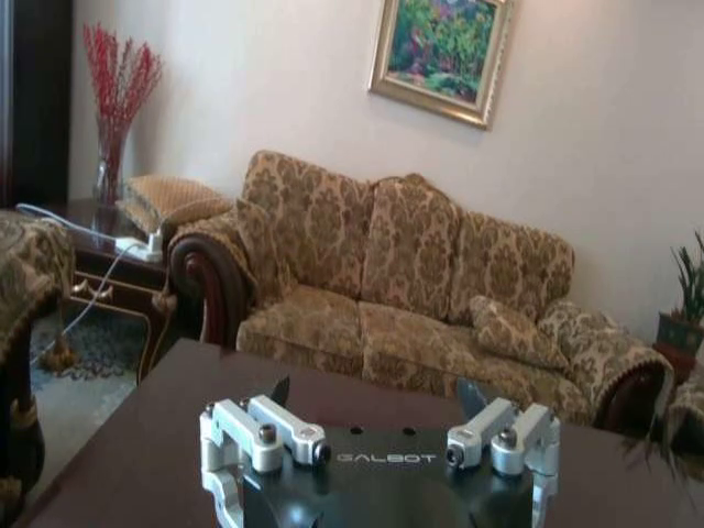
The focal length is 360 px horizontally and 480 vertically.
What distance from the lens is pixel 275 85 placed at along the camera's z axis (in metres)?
2.22

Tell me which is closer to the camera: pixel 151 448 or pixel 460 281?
pixel 151 448

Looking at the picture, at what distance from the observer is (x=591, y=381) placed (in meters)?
1.67

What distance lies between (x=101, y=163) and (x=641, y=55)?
11.039 ft

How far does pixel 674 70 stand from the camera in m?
2.32

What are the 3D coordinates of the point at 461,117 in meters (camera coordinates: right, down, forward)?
(0.670, -0.727, 2.304)

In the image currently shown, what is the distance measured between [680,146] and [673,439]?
1.64 m

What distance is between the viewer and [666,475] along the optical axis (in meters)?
1.09

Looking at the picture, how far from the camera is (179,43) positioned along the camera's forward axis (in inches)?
84.92

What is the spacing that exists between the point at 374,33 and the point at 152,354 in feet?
5.99

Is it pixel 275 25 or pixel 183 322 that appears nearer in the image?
pixel 183 322

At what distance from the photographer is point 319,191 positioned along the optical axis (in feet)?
6.75

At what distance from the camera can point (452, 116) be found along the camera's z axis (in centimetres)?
230.3

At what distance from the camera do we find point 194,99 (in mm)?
2207

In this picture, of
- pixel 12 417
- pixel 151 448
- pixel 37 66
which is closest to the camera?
pixel 151 448

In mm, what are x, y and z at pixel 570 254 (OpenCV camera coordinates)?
(1299, -58, 2175)

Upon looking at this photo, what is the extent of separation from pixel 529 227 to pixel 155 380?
2.11 meters

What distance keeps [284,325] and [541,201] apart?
73.56 inches

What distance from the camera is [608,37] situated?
7.461ft

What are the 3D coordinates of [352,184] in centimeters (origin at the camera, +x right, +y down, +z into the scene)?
(-2.9, -36.7, 210.7)

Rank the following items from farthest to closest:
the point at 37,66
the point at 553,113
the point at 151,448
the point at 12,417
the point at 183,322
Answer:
1. the point at 553,113
2. the point at 37,66
3. the point at 183,322
4. the point at 12,417
5. the point at 151,448

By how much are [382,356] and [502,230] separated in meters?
1.09

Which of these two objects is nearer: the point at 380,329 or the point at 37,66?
the point at 380,329
